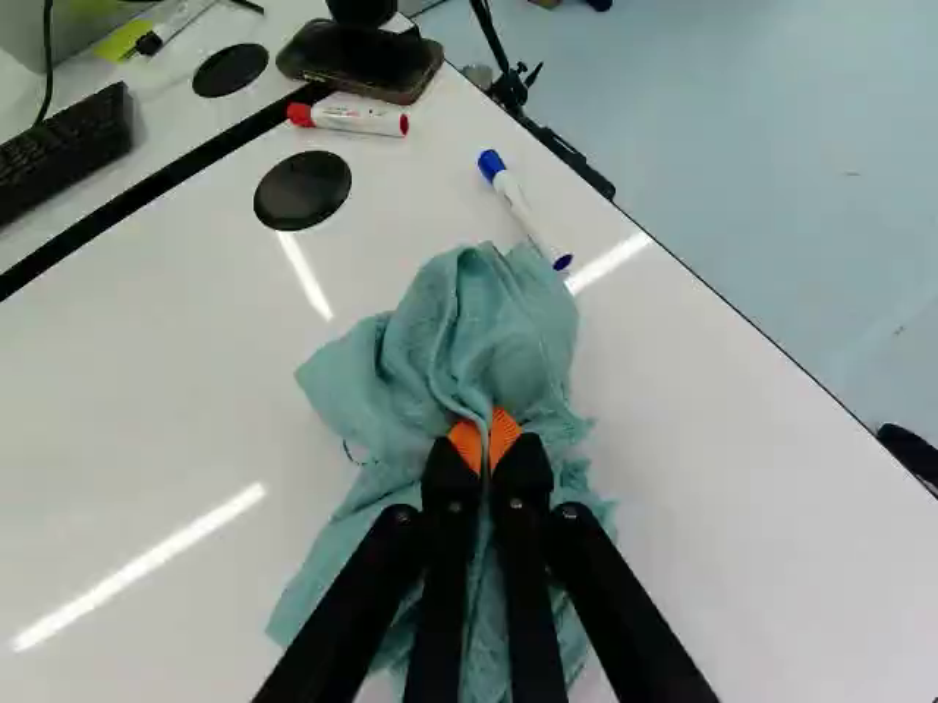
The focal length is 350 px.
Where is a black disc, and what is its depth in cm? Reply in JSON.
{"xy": [304, 189], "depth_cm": 30.5}
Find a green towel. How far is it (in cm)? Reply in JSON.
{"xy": [479, 336], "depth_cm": 14.8}
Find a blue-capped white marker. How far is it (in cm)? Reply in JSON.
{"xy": [493, 169], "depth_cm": 27.4}
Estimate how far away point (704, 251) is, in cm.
112.2
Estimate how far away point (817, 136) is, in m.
1.22
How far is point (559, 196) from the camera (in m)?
0.27
